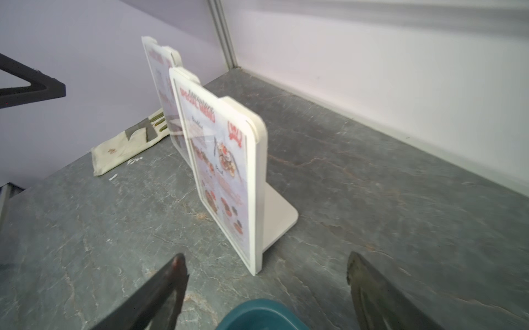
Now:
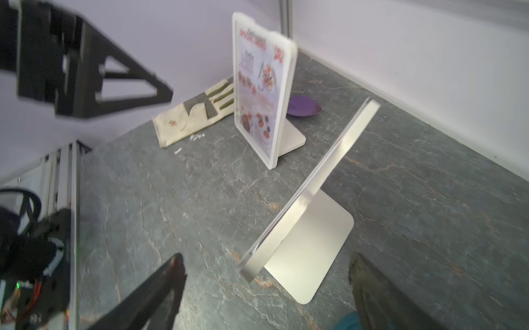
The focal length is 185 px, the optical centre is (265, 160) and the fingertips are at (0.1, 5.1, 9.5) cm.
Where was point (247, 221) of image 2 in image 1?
[172, 236]
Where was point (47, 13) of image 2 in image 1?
out of view
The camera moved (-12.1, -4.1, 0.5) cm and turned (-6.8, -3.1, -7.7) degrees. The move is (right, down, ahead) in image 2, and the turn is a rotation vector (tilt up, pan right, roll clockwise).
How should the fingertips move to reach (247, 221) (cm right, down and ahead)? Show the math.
In image 1: (172, 236)
Lens distortion: small
Without the rotation = (172, 236) rotated by (6.8, 3.1, 7.7) degrees = (180, 198)
Parallax in x = 180 - 247 = -67 px
Pixels from centre = 180 - 265 = -85 px
Depth = (focal length * move right - pixels from centre * move ahead) / parallax = (185 * (-12.1) - (-85) * 0.5) / (-67) = (-2238.5 - (-42.5)) / (-67) = -2196 / (-67) = 32.8 cm
Right of the camera: about -3.3 cm
Down from the camera: about 10.1 cm
From the fingertips = (right, down, depth) - fingertips = (-3.3, 10.1, 32.8) - (0.1, 5.1, 9.5) = (-3.4, 5.0, 23.3) cm
Between the fingers? no
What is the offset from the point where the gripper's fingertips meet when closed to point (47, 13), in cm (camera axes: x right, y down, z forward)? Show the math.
In image 1: out of view, so can't triangulate
Depth: about 12.6 cm
Right of the camera: about -14.9 cm
Down from the camera: about -9.3 cm
From the fingertips = (right, down, depth) - fingertips = (-14.9, -9.3, 12.6) - (0.1, 5.1, 9.5) = (-15.0, -14.4, 3.1) cm
Between the fingers? no
